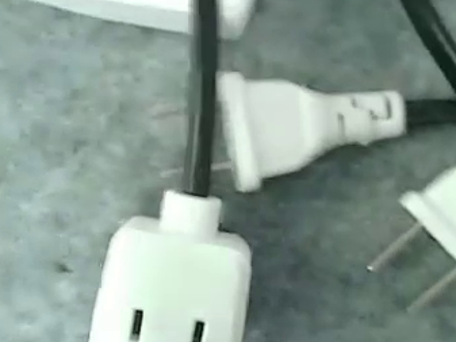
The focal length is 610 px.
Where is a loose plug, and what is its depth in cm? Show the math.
Position in the image: (302, 125)
Endpoints: (223, 131), (405, 131)
Apparent size = 405 - 223 = 182 px
Physical size ~ 3.7 cm
Distance from the camera = focal length * physical size / apparent size = 610 * 3.7 / 182 = 12.4 cm
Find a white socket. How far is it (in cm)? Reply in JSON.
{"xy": [154, 308], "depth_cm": 11.7}
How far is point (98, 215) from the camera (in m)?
0.131
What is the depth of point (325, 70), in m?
0.124
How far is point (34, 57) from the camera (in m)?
0.126
